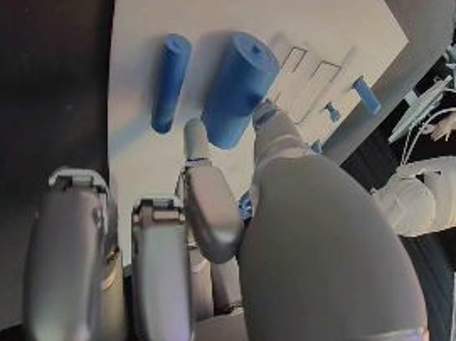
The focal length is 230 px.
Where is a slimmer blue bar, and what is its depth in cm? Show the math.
Pixel: (172, 79)
Edges: (161, 133), (179, 36)
Apparent size = √((179 - 161)² + (133 - 36)²) = 99 px
Real size ≈ 4.9 cm
Depth = focal length × real size / apparent size = 230 × 4.9 / 99 = 11.4 cm
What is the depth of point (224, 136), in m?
0.151
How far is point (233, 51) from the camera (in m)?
0.120
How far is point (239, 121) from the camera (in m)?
0.144
